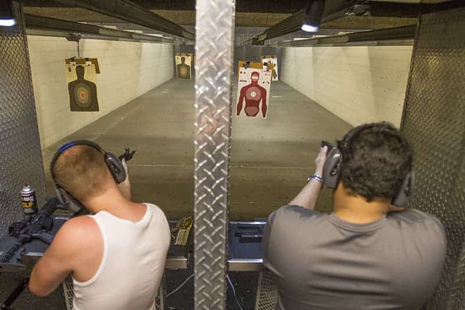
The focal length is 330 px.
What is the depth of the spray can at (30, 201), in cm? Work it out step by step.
Edges: (25, 183), (31, 215)
Actual size ≈ 18.3 cm
Apparent size = √((31 − 25)² + (215 − 183)²) = 33 px
Depth = focal length × actual size ÷ apparent size = 330 × 18.3 ÷ 33 = 183.0 cm
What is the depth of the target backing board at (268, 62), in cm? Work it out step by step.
Edges: (271, 55), (273, 81)
Actual size ≈ 37.8 cm
Apparent size = √((273 − 271)² + (81 − 55)²) = 26 px
Depth = focal length × actual size ÷ apparent size = 330 × 37.8 ÷ 26 = 479.8 cm
